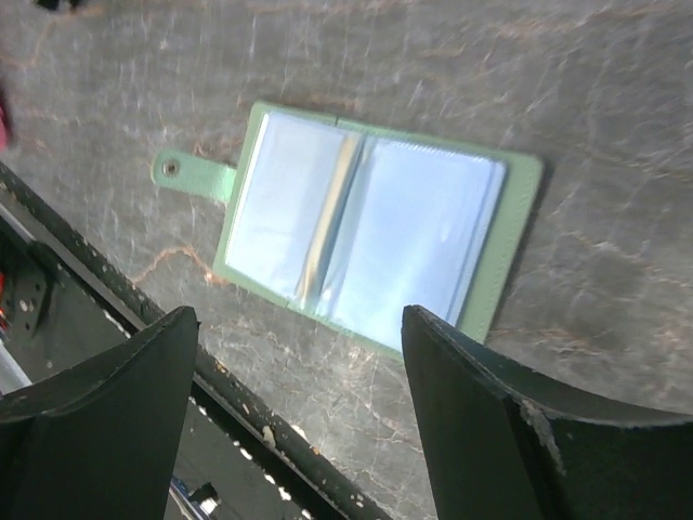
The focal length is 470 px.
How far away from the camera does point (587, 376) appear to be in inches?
7.64

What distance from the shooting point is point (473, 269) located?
0.208m

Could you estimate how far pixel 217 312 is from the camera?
0.947 feet

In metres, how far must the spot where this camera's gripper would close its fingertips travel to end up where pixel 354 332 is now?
0.091

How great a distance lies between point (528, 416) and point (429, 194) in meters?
0.154

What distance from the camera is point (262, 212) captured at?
0.852 feet

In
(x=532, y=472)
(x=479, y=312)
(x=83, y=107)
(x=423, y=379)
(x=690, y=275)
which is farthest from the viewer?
(x=83, y=107)

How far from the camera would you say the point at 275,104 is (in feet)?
0.851

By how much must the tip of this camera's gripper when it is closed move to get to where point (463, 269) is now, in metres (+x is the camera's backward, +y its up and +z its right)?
(-0.060, 0.014, 0.066)

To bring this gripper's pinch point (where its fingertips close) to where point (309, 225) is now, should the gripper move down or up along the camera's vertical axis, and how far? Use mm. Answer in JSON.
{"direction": "up", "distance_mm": 36}

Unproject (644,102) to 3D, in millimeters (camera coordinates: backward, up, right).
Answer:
(-183, 58, 110)

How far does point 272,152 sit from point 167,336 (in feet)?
0.535

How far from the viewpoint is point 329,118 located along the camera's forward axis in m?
0.243

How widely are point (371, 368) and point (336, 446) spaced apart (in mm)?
50

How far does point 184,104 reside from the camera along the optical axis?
29.8 cm

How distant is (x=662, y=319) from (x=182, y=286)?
0.839 ft

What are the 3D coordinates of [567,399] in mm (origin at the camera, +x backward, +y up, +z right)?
(-78, -22, 35)

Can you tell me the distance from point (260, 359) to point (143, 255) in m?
0.123

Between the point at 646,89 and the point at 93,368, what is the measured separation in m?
0.205

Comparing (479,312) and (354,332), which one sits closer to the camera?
(479,312)

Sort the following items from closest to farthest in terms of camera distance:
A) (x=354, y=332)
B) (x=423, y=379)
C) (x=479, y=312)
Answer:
(x=423, y=379) < (x=479, y=312) < (x=354, y=332)

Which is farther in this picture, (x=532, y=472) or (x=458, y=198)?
(x=458, y=198)

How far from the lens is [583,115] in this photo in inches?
7.58

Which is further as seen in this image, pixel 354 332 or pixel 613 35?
pixel 354 332

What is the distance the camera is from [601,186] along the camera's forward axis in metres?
0.190

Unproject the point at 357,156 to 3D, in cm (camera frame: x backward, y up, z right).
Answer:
(-23.0, 5.0, 0.5)

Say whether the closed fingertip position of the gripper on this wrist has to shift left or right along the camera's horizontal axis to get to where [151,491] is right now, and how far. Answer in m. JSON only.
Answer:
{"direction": "left", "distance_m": 0.028}
